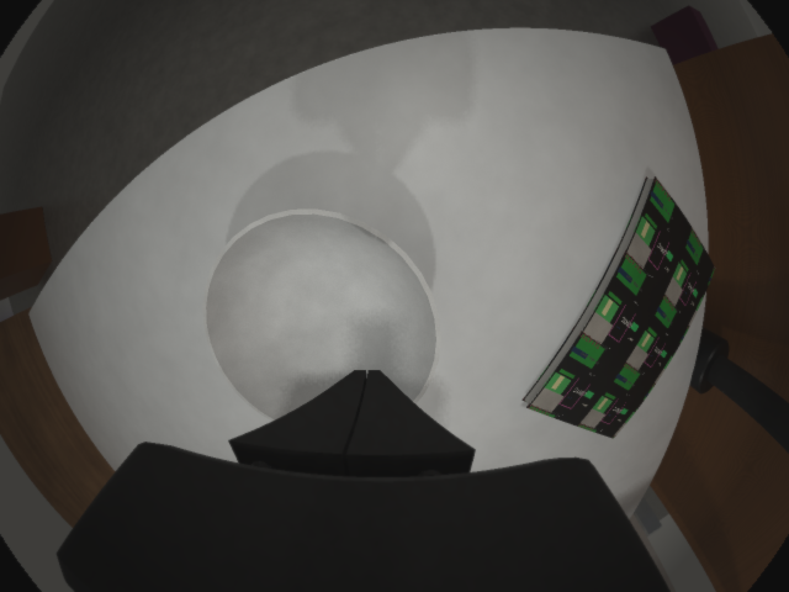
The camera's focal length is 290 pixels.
What is the depth gap between the gripper fingertips and the book, along the approach direction only (mm)? No need to be exact. Digits only. Answer: 83
Up or down in the image to point at the spot at pixel (610, 189)? Answer: up
what's the side-to-side gap from the fingers to the bowl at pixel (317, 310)
Report lengths in mm. No need to be exact. Answer: 46 to the left
If the jaws kept going straight ahead, would they pass within 40 mm of the spot at pixel (467, 348)? Answer yes or no. Answer: no
Figure out the three-component gripper-frame offset to the spot at pixel (152, 262). Report lengths in mm. No need to be exact. Answer: 223 to the left, 37 up, 111 forward
Depth of the bowl from the viewer (mm)? No need to be exact. Digits only. Answer: 213
